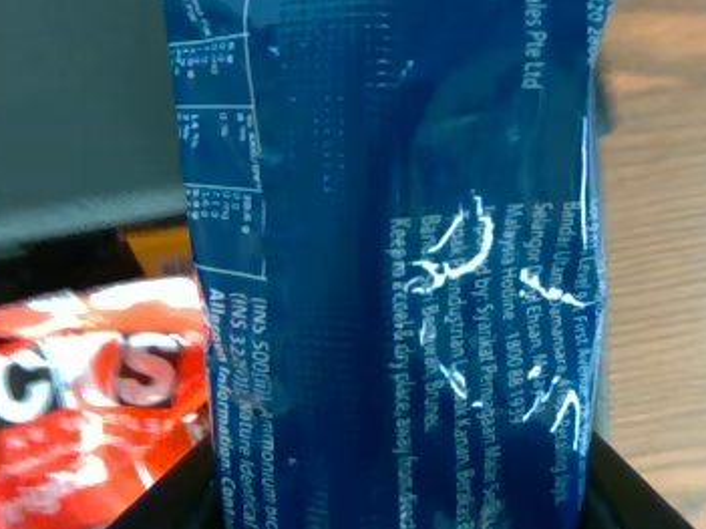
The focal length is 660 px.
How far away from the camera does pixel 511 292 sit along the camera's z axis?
0.204ft

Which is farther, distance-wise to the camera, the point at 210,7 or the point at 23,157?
the point at 23,157

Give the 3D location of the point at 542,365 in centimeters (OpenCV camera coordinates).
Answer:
(1.9, 1.0, 6.4)

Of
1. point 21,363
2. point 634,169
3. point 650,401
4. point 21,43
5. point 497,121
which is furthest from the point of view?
point 650,401

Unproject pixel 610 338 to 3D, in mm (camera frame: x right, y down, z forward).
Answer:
(99, 29, 246)

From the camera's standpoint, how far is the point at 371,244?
0.060 m

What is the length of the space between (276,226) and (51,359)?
0.408ft

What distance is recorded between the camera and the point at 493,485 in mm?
65

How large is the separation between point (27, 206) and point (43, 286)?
0.081 ft

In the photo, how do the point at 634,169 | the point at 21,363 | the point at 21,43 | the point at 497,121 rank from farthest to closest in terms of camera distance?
the point at 634,169, the point at 21,43, the point at 21,363, the point at 497,121

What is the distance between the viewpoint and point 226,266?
0.064 meters

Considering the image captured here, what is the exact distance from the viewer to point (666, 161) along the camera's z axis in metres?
0.223

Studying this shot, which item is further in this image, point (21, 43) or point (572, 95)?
point (21, 43)

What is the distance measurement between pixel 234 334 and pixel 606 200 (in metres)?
0.193

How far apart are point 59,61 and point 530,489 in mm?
179

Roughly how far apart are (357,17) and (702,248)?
0.737 ft

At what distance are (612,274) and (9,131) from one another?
8.07 inches

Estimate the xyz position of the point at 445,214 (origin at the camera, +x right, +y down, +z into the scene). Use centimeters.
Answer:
(0.9, -0.5, 6.0)

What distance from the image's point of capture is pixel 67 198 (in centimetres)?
20.0

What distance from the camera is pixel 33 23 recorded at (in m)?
0.185

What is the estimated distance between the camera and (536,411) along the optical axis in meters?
0.065

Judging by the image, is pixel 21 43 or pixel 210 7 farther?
pixel 21 43

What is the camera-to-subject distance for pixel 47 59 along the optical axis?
0.618 ft
